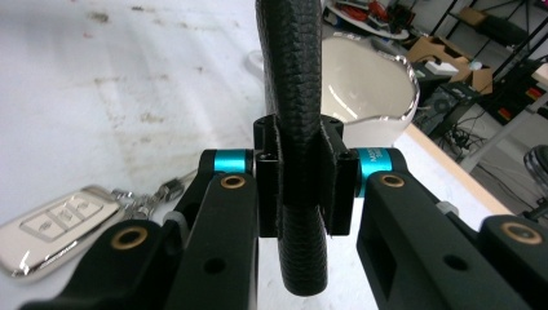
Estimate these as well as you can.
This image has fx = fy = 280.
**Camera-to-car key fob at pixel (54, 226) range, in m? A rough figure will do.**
Roughly 0.17 m.

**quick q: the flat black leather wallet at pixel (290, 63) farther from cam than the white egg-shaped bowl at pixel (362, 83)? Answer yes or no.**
No.

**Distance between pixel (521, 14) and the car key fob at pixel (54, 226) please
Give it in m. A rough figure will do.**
Roughly 3.34 m.

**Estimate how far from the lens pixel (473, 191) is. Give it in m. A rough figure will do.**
Roughly 0.37 m.

